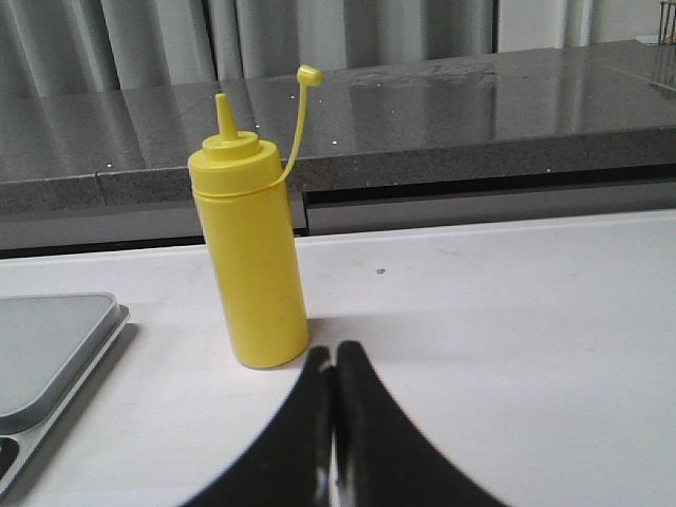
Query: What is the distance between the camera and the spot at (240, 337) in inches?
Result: 15.6 inches.
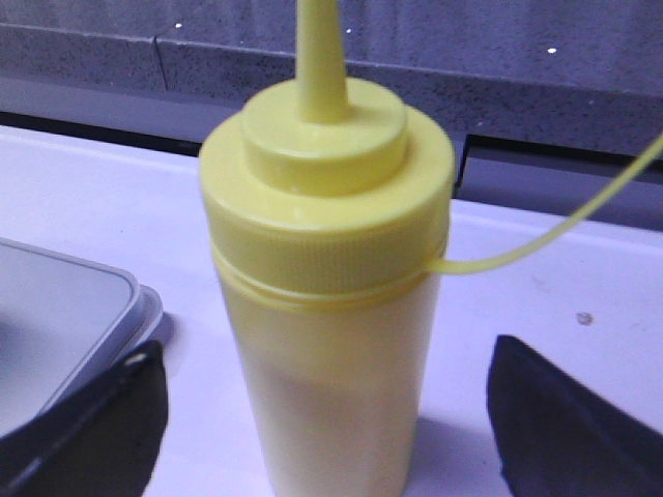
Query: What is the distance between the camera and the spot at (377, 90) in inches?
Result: 4.8 inches.
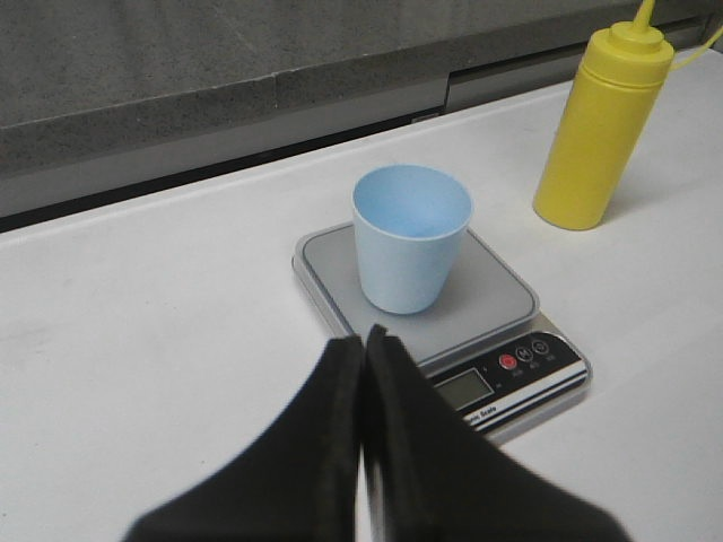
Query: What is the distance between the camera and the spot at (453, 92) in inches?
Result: 26.0 inches.
